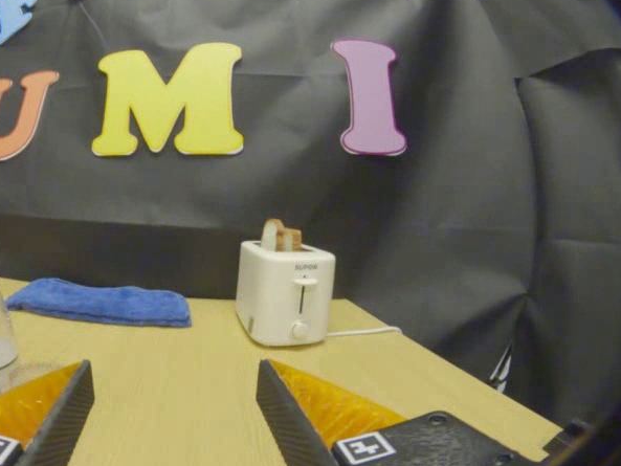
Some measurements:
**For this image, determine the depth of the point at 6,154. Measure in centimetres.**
58.9 centimetres.

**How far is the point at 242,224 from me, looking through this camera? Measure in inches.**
26.8 inches.

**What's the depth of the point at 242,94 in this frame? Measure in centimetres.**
67.0 centimetres.

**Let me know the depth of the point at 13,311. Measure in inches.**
16.3 inches.

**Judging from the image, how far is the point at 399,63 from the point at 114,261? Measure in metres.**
0.840 metres.

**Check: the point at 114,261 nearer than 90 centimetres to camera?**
Yep.

